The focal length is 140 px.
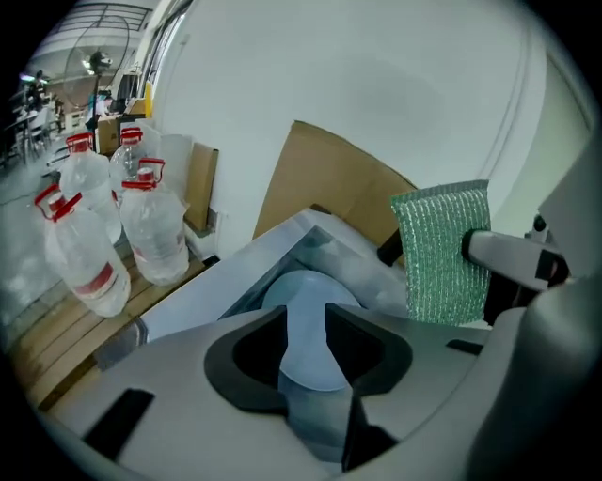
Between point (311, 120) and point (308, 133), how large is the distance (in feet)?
0.163

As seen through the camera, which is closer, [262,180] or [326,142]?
[326,142]

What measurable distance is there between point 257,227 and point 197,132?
632 mm

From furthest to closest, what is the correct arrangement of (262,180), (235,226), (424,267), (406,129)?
(235,226)
(262,180)
(406,129)
(424,267)

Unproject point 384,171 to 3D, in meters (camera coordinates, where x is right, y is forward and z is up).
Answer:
(0.221, 0.338, 0.183)

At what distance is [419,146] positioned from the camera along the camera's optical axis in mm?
290

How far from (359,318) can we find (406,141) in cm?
46.9

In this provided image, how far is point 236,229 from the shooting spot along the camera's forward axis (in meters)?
0.659

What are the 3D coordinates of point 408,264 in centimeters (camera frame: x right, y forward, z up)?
(8.4, 9.8, -2.1)

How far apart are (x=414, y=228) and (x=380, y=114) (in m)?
0.420

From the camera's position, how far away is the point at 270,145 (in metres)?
0.445

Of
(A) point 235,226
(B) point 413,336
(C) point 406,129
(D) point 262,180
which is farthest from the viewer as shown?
(A) point 235,226

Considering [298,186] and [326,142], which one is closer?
[326,142]

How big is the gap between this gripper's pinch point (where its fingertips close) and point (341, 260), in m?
0.240

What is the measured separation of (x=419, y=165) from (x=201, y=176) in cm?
86.9

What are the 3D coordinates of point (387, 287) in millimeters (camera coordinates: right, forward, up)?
(206, 312, -121)

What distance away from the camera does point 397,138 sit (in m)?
0.307

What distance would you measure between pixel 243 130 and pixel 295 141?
0.833 feet

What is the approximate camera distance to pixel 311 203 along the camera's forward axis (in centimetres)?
45.2

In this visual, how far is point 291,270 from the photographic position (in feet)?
1.186

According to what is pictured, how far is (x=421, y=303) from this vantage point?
0.090 meters

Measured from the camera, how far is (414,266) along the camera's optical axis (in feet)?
0.312

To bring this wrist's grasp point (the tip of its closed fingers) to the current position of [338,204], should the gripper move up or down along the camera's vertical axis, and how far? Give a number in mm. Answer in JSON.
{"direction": "up", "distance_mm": 157}

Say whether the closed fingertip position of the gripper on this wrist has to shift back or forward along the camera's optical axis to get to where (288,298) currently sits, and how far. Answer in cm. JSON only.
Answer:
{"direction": "forward", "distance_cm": 17.2}

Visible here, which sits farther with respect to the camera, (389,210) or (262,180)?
(262,180)

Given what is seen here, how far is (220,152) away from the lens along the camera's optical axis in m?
0.538

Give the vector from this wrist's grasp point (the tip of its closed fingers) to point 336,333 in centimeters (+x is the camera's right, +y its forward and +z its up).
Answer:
(1.4, -2.8, -1.0)
